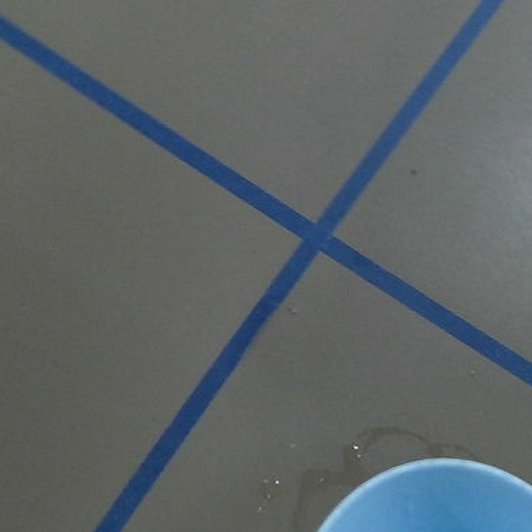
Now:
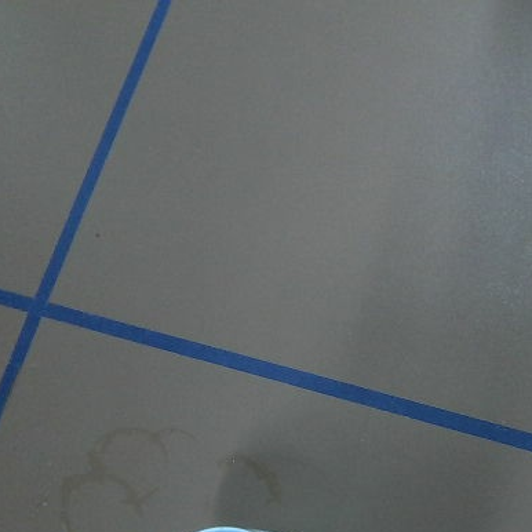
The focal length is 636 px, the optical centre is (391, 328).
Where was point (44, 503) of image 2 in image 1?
[274, 494]
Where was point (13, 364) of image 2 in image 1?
[267, 300]
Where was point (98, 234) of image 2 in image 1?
[414, 173]
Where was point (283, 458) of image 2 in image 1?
out of view
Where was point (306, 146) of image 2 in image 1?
out of view
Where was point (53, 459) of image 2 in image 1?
[297, 440]
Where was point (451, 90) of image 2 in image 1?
out of view
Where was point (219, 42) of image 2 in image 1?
out of view
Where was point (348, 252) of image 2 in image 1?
out of view
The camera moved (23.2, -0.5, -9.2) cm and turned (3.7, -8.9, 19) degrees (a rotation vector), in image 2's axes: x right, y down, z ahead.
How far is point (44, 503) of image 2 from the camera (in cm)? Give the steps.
Match in image 1: (274, 494)
Lens distortion: small
With the camera's turn undone = (274, 494) rotated by (-3.7, 8.9, -19) degrees = (439, 550)
Shift in x = 439 - 44 = 395 px
Pixels from centre = 439 - 391 = 48 px
Depth = (focal length · move right - pixels from centre · move ahead) / shift = (636 · 23.2 - 48 · (-9.2)) / 395 = (14755.2 - (-441.6)) / 395 = 15196.8 / 395 = 38.5 cm
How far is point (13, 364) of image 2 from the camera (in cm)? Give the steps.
Match in image 1: (267, 300)
Lens distortion: small
With the camera's turn undone = (267, 300) rotated by (-3.7, 8.9, -19) degrees = (370, 366)
Shift in x = 370 - 13 = 357 px
Pixels from centre = 370 - 391 = -21 px
Depth = (focal length · move right - pixels from centre · move ahead) / shift = (636 · 23.2 - (-21) · (-9.2)) / 357 = (14755.2 - 193.2) / 357 = 14562 / 357 = 40.8 cm
